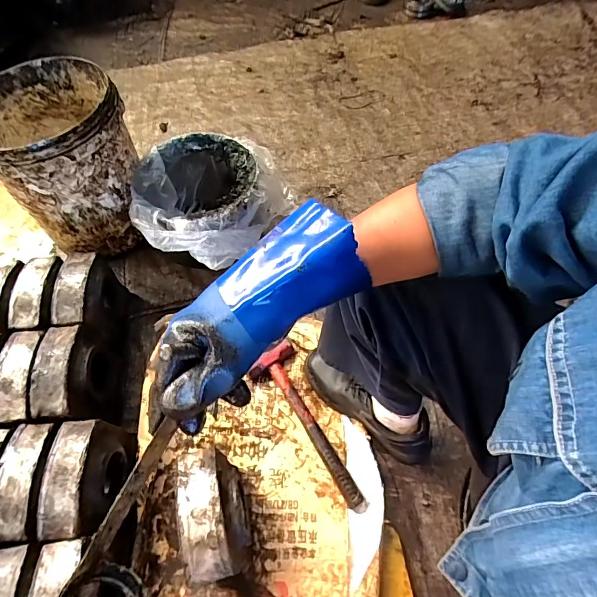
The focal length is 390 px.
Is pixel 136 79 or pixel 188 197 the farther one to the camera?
pixel 136 79

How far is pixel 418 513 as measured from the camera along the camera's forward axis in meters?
0.700

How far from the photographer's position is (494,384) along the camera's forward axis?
41.1 cm

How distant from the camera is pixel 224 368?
1.005ft

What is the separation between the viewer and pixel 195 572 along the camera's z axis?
511mm

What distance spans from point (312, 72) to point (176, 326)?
1.094 m

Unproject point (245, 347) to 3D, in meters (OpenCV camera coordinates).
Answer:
(-0.043, 0.038, 0.312)

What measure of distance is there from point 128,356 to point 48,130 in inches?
22.03

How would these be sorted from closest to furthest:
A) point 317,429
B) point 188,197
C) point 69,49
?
1. point 317,429
2. point 188,197
3. point 69,49

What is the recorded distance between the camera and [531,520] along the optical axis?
0.258 m

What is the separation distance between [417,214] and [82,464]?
56.6cm

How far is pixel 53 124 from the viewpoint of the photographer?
0.846 metres

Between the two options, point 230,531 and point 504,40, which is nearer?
point 230,531

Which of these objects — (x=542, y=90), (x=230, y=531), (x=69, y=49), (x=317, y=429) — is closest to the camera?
(x=230, y=531)

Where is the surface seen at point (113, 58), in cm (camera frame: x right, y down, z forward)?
(-64.2, -83.1, 125.6)

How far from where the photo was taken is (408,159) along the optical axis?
40.06 inches

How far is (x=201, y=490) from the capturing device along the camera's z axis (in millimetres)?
549

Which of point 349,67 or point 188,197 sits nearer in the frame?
point 188,197

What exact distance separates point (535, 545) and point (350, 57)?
4.047ft

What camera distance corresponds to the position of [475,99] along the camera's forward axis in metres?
1.069

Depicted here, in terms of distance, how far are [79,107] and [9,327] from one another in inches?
20.38

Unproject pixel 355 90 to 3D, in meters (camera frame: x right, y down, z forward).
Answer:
(0.160, -0.599, 1.100)

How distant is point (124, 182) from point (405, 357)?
67.7 centimetres
